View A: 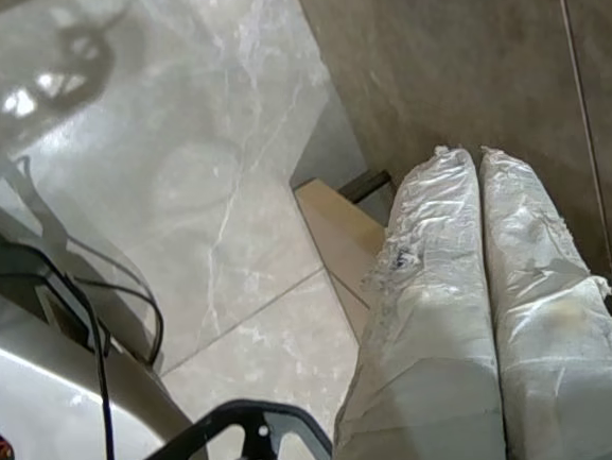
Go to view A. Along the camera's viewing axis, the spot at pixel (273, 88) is 909 mm out.
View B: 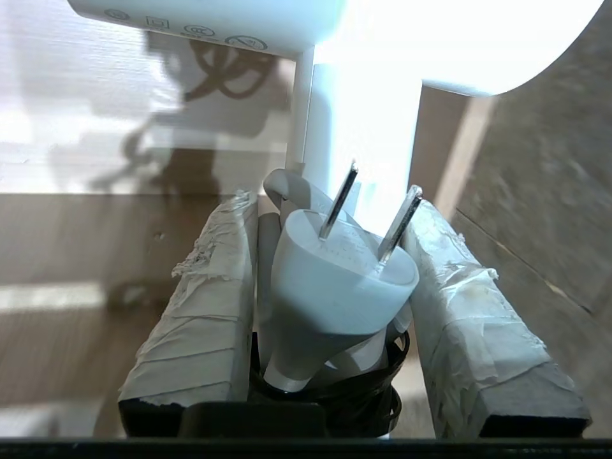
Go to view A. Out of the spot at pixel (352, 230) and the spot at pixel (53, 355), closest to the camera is the spot at pixel (53, 355).
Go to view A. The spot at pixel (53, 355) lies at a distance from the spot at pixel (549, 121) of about 499 mm.
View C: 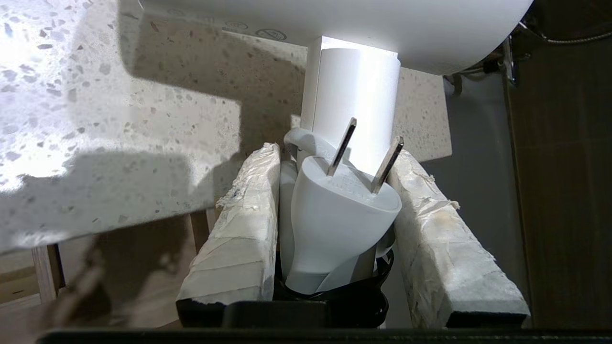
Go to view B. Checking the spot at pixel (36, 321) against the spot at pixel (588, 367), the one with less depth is the spot at pixel (36, 321).
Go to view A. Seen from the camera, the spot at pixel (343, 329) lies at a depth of 1096 mm.
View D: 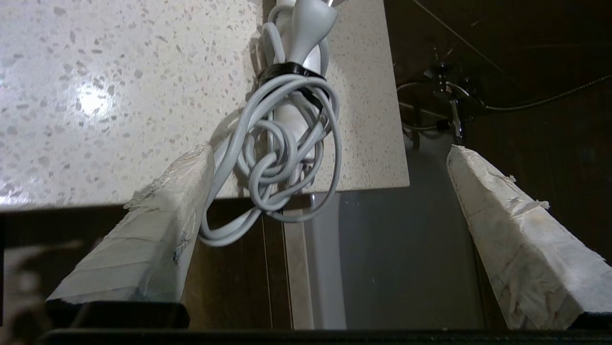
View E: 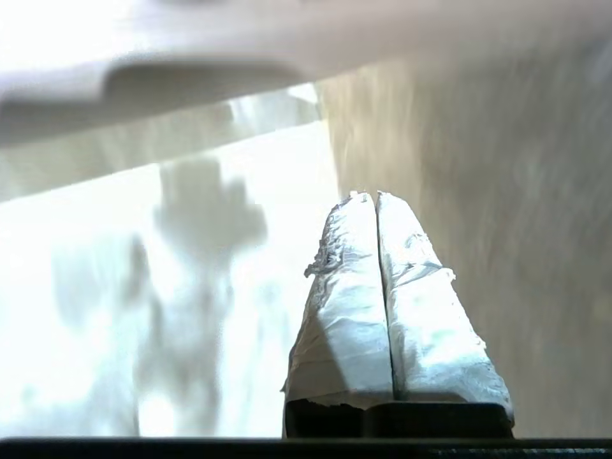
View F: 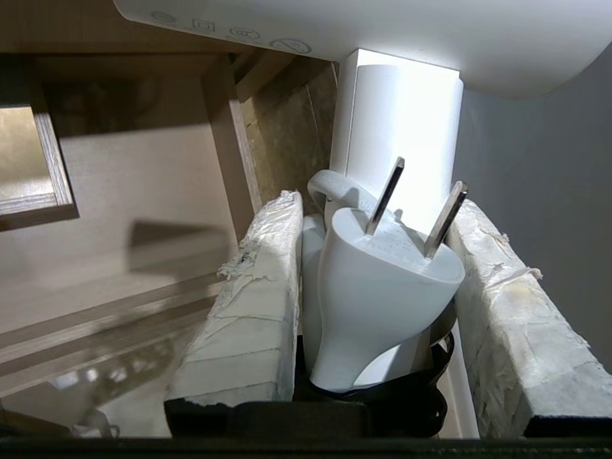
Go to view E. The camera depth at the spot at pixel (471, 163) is 330 mm.
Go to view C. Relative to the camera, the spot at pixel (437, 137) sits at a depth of 303 mm.
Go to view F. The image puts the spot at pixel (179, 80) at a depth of 720 mm.
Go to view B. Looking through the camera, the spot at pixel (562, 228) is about 324 mm away.
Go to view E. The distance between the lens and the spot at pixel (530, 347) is 330 mm.
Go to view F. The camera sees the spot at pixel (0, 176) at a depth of 607 mm.
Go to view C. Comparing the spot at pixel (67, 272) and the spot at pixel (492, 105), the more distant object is the spot at pixel (492, 105).
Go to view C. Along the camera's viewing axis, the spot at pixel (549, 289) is 867 mm out.
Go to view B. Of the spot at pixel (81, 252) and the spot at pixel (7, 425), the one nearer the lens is the spot at pixel (7, 425).
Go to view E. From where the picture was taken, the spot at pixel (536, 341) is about 322 mm away.
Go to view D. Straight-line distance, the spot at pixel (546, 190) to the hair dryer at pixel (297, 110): 896 mm.
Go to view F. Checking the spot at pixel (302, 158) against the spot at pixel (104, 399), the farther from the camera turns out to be the spot at pixel (104, 399).
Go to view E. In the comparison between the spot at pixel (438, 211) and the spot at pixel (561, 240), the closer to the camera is the spot at pixel (561, 240).
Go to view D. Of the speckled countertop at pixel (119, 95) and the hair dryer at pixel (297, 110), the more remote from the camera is the hair dryer.
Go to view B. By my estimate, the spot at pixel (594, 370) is 299 mm from the camera.
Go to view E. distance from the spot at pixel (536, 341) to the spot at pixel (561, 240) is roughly 97 mm
